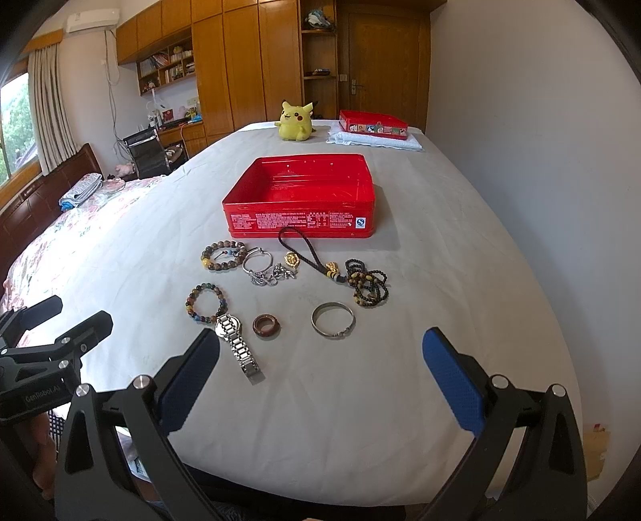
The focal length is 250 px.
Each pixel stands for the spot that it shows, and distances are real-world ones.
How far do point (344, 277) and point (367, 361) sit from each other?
0.388ft

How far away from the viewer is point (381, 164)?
0.652 metres

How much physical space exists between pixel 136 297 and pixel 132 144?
2.452m

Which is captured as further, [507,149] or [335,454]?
[507,149]

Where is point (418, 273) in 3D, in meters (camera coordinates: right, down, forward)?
(0.137, 0.016, 0.332)

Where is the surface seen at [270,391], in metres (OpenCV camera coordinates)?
(-0.051, 0.129, 0.217)

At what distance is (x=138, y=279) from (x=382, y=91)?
2880 millimetres

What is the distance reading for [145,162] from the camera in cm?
192.4

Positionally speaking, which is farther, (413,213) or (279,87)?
(279,87)

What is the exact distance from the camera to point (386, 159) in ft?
2.251

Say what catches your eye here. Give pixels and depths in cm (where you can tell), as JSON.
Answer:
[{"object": "dark bead necklace", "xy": [367, 285]}, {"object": "yellow plush toy", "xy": [295, 124], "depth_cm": 79.3}, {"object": "wooden ring", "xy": [265, 325]}, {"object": "brown bead bracelet", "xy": [223, 256]}, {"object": "braided cord charm", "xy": [317, 257]}, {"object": "silver bangle", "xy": [333, 320]}]

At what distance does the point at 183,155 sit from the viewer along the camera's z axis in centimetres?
224.6

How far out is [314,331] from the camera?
0.271 meters

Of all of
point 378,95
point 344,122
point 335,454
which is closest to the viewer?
point 335,454

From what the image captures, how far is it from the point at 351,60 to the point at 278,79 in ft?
3.000

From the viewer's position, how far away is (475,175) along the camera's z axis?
1.396 metres

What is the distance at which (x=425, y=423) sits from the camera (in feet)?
0.603

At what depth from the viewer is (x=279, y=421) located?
19.5cm
